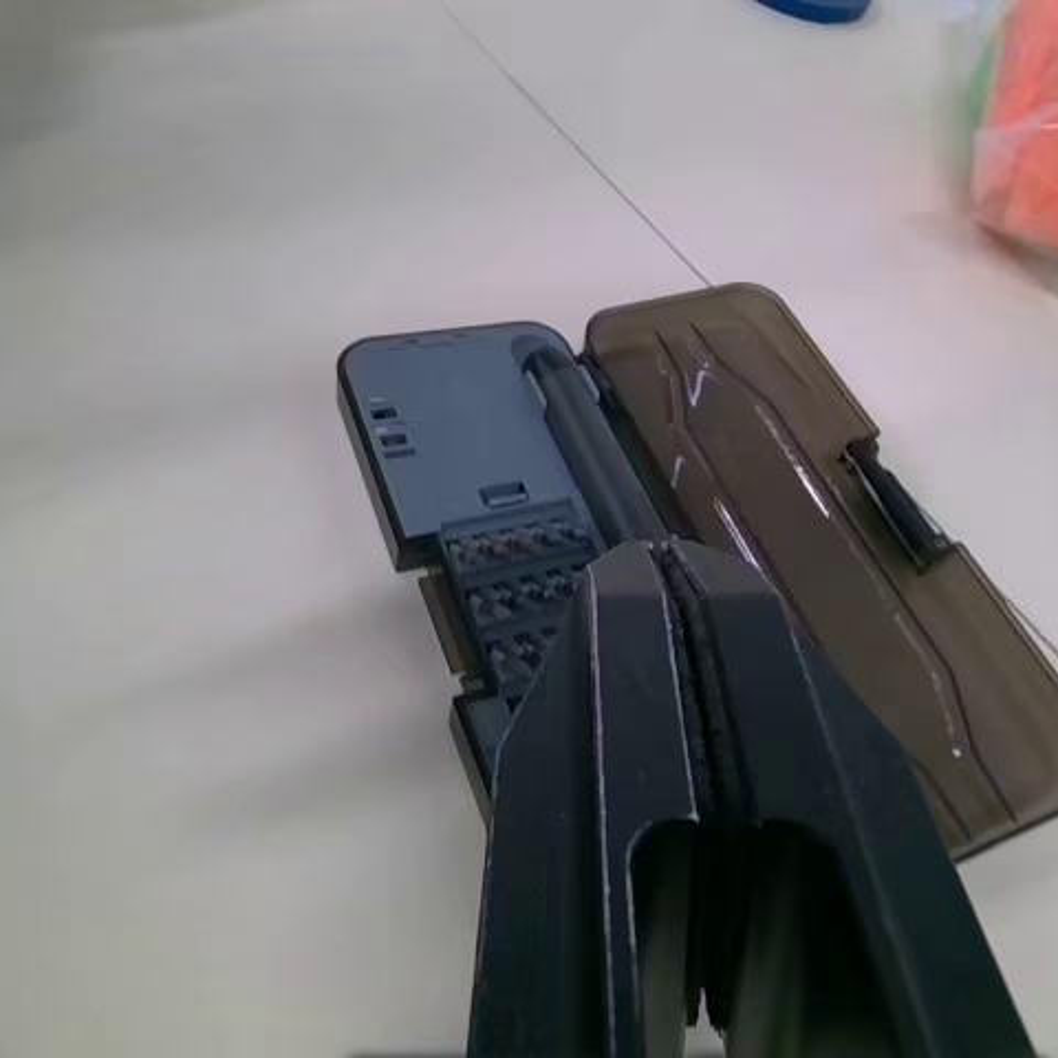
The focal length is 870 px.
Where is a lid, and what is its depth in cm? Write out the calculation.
Location: (750, 428)
Edge pixels: (649, 302), (1040, 819)
Size in the image = √((1040 − 649)² + (819 − 302)²) = 648 px
Physical size ≈ 18.9 cm
Distance from the camera = focal length × physical size / size in the image = 870 × 18.9 / 648 = 25.4 cm
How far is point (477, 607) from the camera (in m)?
0.211
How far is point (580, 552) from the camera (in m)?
0.226
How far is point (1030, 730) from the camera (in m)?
0.225
